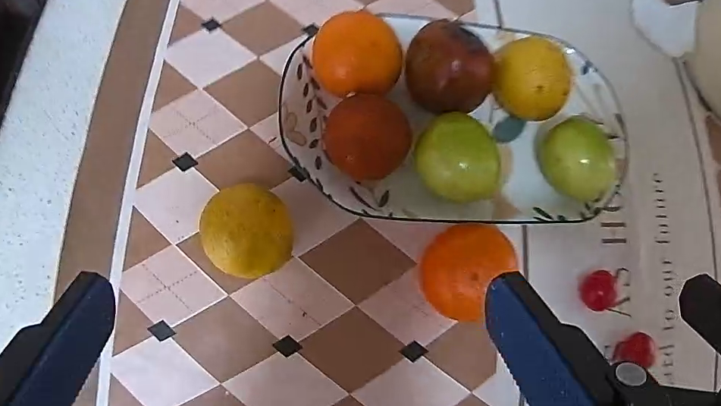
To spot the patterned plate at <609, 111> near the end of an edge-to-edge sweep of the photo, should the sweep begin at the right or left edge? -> left
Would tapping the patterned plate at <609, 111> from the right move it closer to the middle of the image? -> yes
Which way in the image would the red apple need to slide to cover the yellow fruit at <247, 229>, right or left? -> left
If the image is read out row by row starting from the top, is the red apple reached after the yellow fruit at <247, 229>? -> no
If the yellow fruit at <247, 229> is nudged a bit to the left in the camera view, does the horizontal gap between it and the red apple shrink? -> no
